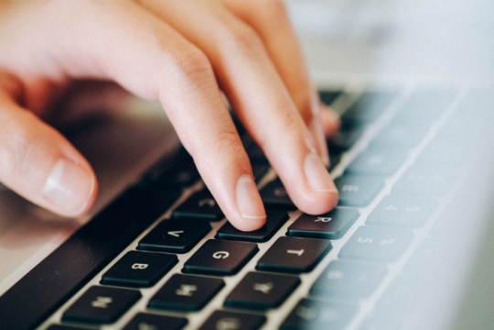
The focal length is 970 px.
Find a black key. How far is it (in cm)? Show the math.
Location: (102, 305)
Edges: (62, 315), (140, 294)
Size in the image = √((140 − 62)² + (315 − 294)²) = 81 px
Physical size ≈ 1.7 cm
Distance = focal length × physical size ÷ size in the image = 970 × 1.7 ÷ 81 = 20.4 cm
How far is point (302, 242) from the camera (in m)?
0.217
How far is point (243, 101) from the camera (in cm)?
25.9
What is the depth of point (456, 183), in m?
0.236
